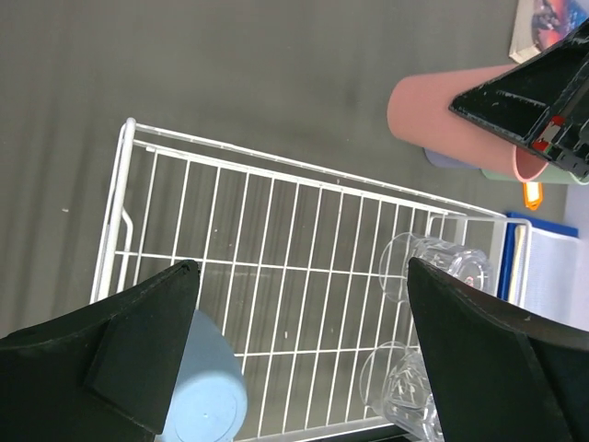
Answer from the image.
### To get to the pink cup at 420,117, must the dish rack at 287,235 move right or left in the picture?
Right.

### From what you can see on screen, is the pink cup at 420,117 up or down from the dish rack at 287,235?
Up.

